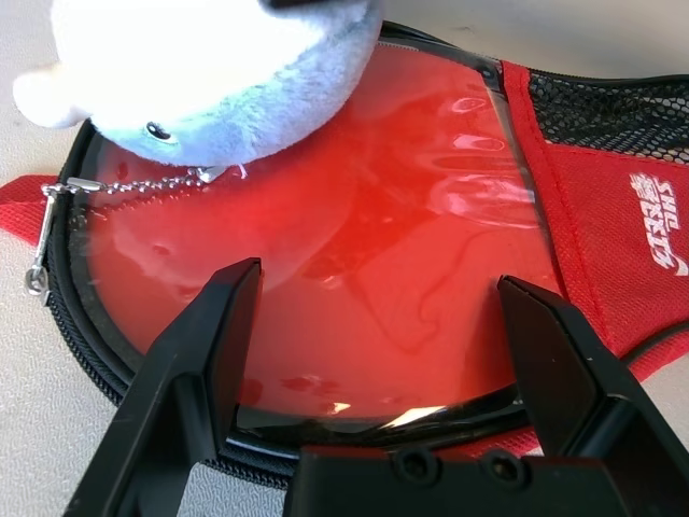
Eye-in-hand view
From the viewpoint of this photo, the ping-pong paddle at (355,260) is 5.4 inches away.
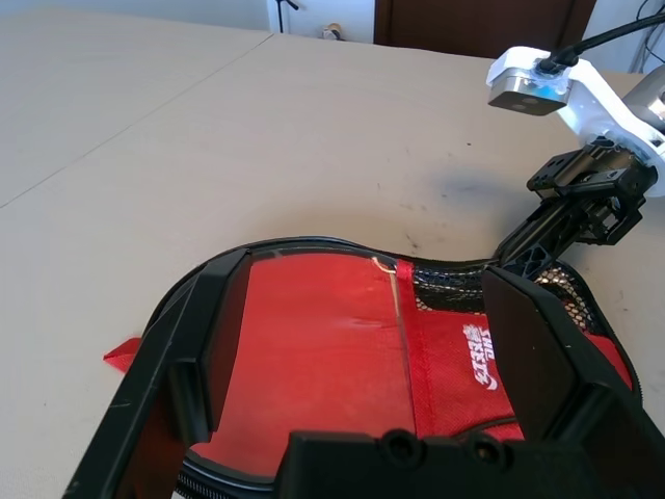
From the viewpoint of this photo, the white logo at (481,353) is 8.9 inches away.
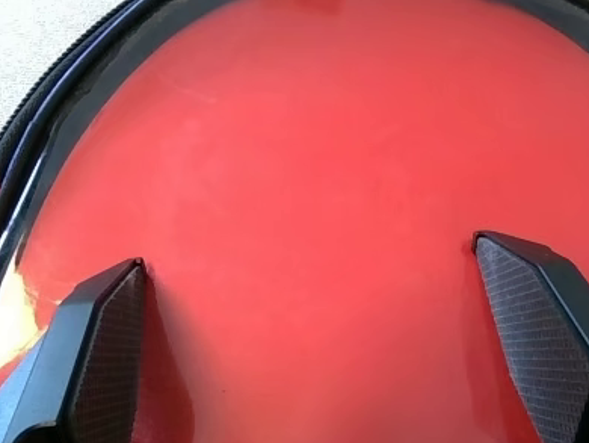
From the viewpoint of this photo, the spot at pixel (372,129) is 5.6 inches away.
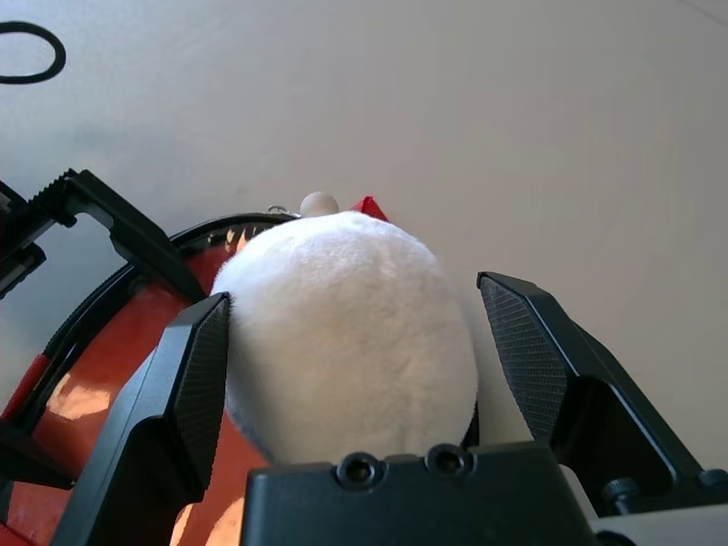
From the viewpoint of this photo, the spot at pixel (275,317) is 5.0 inches away.
